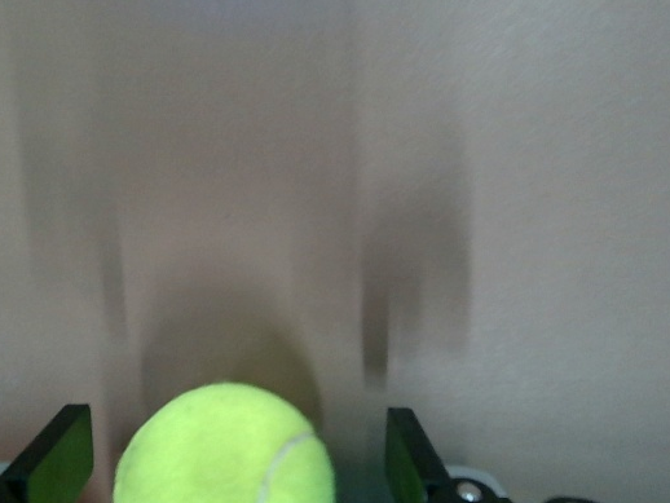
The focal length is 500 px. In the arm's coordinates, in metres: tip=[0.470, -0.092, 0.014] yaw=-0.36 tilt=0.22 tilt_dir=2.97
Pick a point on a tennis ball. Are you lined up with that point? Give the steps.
Tennis ball: at (226, 468)
Where the gripper would land: (244, 419)
Gap right in the image ≈ 0.002 m
Gap up in the image ≈ -0.002 m
Image right, in the arm's axes = (cos(yaw), sin(yaw)) = (cos(-0.36), sin(-0.36)) = (0.936, -0.352)
Image up, in the arm's axes = (-sin(yaw), cos(yaw)) = (0.352, 0.936)
Move = gap right × image right + gap up × image up = 0.002 × (0.936, -0.352) + (-0.002) × (0.352, 0.936) = (0.001, -0.003) m
New position = tip + move = (0.470, -0.092) + (0.001, -0.003) = (0.471, -0.095) m
Length of the move = √(0.001² + (-0.003)²) = 0.003 m
Lined up (within 0.02 m)? 0.003 < 0.02, so yes
